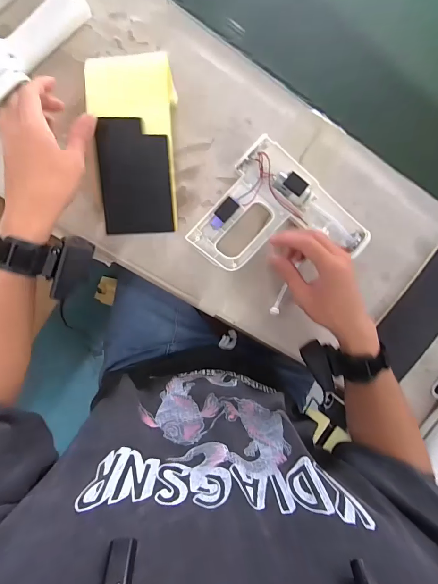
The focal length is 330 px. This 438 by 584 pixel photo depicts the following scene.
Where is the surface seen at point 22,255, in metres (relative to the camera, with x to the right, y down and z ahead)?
(-0.191, -0.036, 0.319)

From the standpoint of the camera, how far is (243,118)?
1.558 feet

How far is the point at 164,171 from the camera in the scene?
1.385 ft

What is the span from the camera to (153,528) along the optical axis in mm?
230

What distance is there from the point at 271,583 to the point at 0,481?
0.751ft

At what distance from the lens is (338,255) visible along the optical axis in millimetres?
358

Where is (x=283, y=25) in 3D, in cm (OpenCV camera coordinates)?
(10.8, -44.8, 54.9)

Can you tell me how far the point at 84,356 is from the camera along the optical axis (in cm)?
114.7

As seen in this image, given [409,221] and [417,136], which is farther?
[417,136]

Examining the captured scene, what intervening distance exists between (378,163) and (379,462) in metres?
0.42

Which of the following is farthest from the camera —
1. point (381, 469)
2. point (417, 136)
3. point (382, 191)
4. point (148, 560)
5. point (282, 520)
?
point (417, 136)

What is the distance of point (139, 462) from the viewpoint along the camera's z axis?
0.29 m

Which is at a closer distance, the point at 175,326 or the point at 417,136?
the point at 175,326

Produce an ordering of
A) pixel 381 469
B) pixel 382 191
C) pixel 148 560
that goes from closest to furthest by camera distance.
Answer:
pixel 148 560 < pixel 381 469 < pixel 382 191

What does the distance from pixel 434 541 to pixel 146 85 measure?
553 millimetres

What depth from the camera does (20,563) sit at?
19.9 cm

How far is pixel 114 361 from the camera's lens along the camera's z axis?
594mm

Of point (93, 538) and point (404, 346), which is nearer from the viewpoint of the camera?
point (93, 538)

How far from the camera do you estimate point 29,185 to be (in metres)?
0.32

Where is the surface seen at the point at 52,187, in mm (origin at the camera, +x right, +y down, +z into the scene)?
(-163, -103, 322)

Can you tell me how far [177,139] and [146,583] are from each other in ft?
1.53

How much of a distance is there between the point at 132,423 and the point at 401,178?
0.53 m

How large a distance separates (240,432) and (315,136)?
1.404ft
